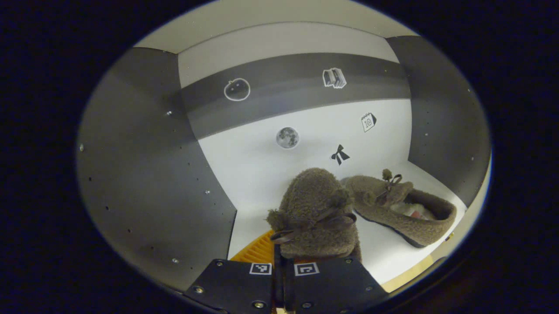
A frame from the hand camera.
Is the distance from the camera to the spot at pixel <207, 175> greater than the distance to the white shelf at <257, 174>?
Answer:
no
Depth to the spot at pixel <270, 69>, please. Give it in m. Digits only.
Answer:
0.183
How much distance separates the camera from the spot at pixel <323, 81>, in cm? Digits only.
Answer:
19.8
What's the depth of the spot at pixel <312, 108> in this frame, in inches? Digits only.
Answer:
8.6
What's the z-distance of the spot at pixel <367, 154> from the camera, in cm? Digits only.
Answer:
26.6
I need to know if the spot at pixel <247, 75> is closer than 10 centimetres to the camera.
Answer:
no
